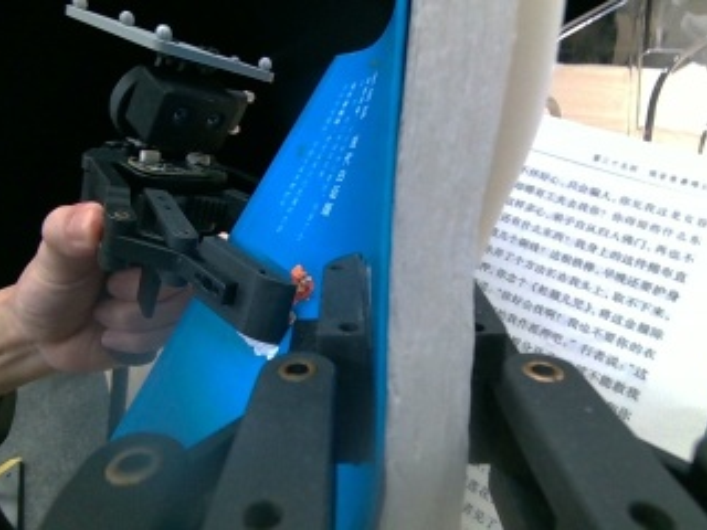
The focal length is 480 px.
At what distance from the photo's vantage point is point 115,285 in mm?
229

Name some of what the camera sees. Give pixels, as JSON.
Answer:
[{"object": "printed page", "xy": [599, 274]}]

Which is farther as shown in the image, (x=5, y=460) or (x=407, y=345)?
(x=5, y=460)

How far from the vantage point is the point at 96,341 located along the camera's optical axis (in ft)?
0.827

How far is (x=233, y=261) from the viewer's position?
0.160 meters

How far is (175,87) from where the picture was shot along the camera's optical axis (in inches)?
8.52

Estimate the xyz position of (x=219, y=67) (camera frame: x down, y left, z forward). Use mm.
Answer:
(-97, 66, 235)

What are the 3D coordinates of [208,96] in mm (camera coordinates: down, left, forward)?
(-81, 69, 229)

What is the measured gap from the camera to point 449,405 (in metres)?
0.072

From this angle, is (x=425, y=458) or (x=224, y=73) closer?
(x=425, y=458)

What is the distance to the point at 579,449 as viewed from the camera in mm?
56

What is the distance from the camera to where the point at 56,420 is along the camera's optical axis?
1.478 meters

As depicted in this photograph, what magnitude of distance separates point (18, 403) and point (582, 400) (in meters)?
1.988

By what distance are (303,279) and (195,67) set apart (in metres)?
0.137

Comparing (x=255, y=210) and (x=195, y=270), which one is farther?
(x=255, y=210)

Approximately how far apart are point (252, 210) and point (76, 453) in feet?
4.838

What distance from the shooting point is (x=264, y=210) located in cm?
19.9

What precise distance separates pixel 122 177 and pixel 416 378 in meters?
0.187
